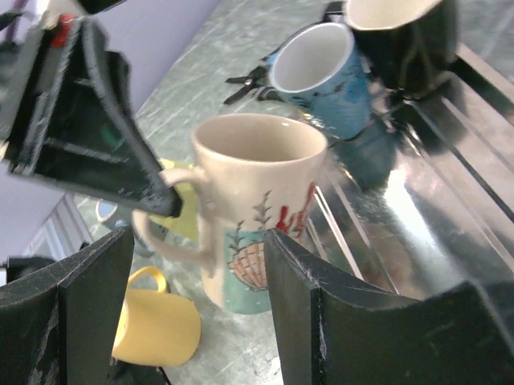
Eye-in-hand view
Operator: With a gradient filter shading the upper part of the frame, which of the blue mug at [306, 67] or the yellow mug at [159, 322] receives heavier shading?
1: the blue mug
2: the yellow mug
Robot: 1
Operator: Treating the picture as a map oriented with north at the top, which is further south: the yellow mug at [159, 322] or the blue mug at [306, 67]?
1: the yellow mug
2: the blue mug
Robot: 1
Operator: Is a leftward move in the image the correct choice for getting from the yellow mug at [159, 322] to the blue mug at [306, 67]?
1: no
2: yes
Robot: 1
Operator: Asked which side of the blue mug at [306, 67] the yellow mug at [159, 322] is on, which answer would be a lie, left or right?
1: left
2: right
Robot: 2
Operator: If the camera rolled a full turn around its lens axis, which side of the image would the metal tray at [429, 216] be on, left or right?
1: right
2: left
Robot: 1
